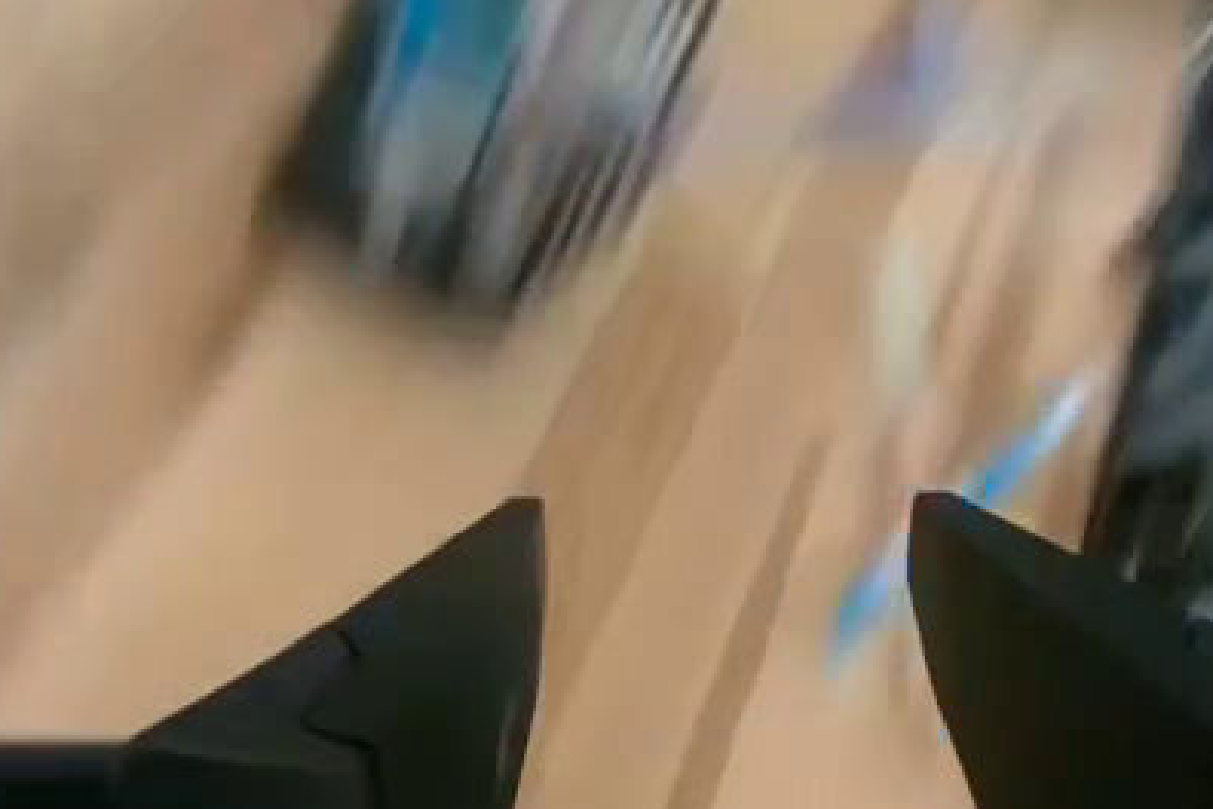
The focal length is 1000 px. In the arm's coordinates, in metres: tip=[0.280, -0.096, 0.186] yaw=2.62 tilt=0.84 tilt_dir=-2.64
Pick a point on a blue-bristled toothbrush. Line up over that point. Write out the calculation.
Blue-bristled toothbrush: at (877, 589)
Spot straight below the gripper: (330, 642)
Gap right in the picture ≈ 0.198 m
Gap up in the picture ≈ 0.025 m
Picture right, in the arm's axes = (cos(yaw), sin(yaw)) = (cos(2.62), sin(2.62)) = (-0.867, 0.498)
Picture up, in the arm's axes = (-sin(yaw), cos(yaw)) = (-0.498, -0.867)
Move = gap right × picture right + gap up × picture up = 0.198 × (-0.867, 0.498) + 0.025 × (-0.498, -0.867) = (-0.184, 0.077) m
New position = tip + move = (0.280, -0.096) + (-0.184, 0.077) = (0.096, -0.019) m
Length of the move = √((-0.184)² + 0.077²) = 0.199 m
Already lined up (within 0.02 m)? 0.199 ≥ 0.02, so no
